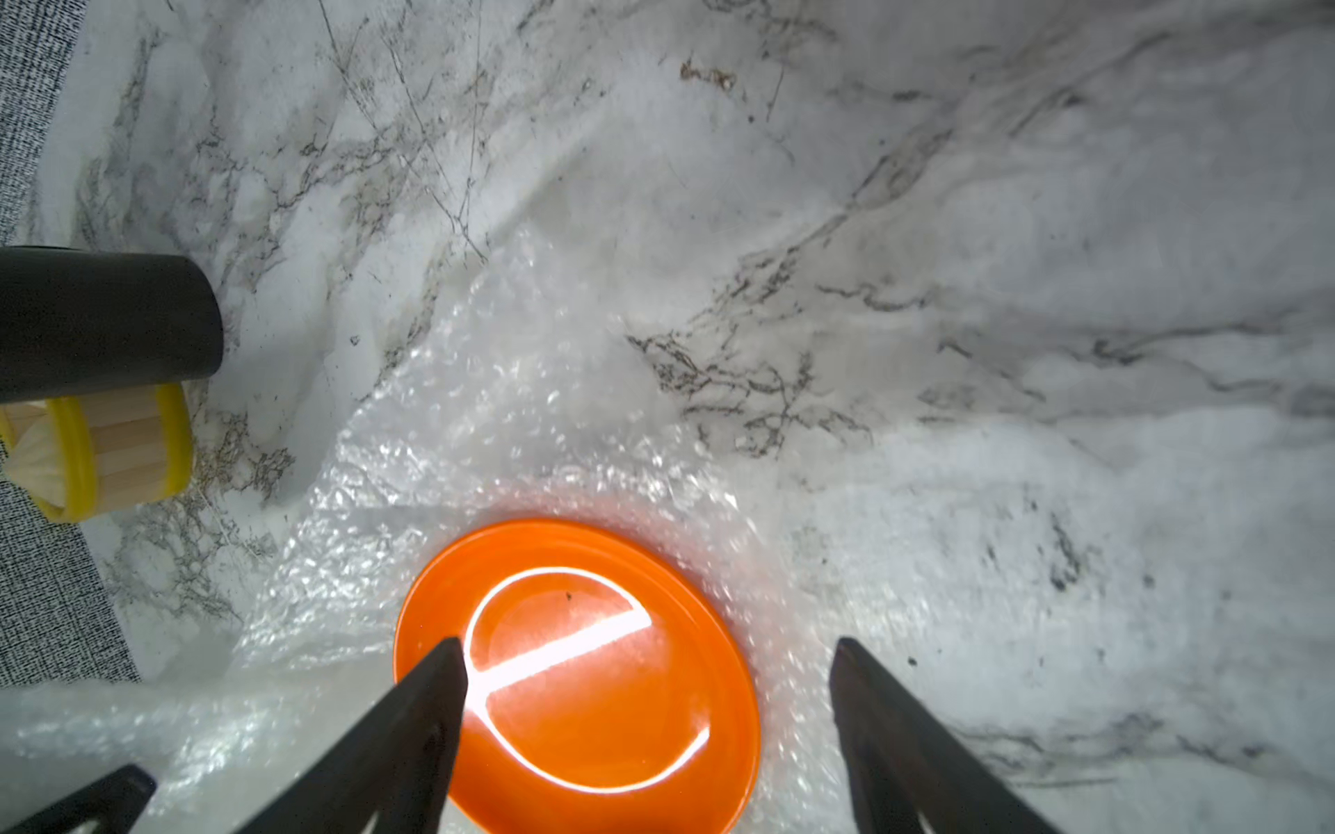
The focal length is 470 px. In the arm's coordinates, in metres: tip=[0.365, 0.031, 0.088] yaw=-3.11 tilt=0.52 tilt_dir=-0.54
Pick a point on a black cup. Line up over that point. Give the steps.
Black cup: pixel (109, 324)
Going straight down, the gripper lands at: (753, 517)
Gap right in the picture: about -0.359 m
Gap up in the picture: about 0.057 m
Picture right, in the arm's axes = (cos(yaw), sin(yaw)) = (cos(-3.11), sin(-3.11)) = (-1.000, -0.032)
Picture up, in the arm's axes = (-sin(yaw), cos(yaw)) = (0.032, -1.000)
Move = gap right * picture right + gap up * picture up = -0.359 * (-1.000, -0.032) + 0.057 * (0.032, -1.000) = (0.361, -0.046) m
Target = tip + move = (0.365, 0.031) + (0.361, -0.046) = (0.726, -0.015) m
Length of the move = sqrt(0.361^2 + (-0.046)^2) = 0.364 m
Lined up before the move (within 0.02 m)? 0.364 >= 0.02, so no
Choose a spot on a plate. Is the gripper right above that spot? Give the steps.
Plate: pixel (592, 685)
Going straight down, the gripper lands at: (753, 517)
Gap right in the picture: about -0.063 m
Gap up in the picture: about -0.080 m
Picture right, in the arm's axes = (cos(yaw), sin(yaw)) = (cos(-3.11), sin(-3.11)) = (-1.000, -0.032)
Picture up, in the arm's axes = (-sin(yaw), cos(yaw)) = (0.032, -1.000)
Move = gap right * picture right + gap up * picture up = -0.063 * (-1.000, -0.032) + (-0.080) * (0.032, -1.000) = (0.060, 0.082) m
Target = tip + move = (0.365, 0.031) + (0.060, 0.082) = (0.425, 0.113) m
Length of the move = sqrt(0.060^2 + 0.082^2) = 0.102 m
Lined up (within 0.02 m)? 0.102 >= 0.02, so no
